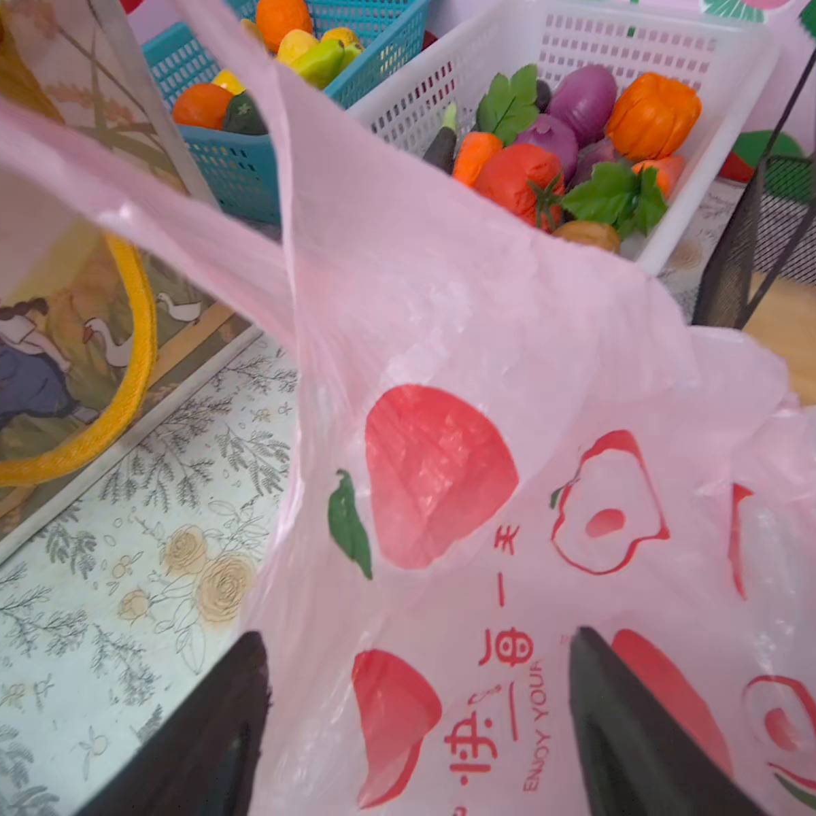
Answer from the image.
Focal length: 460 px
Q: hmm, the yellow strap... left of my hand or right?
A: Left
Q: how far do the fingers have to go forward to get to the yellow strap
A: Approx. 16.7 centimeters
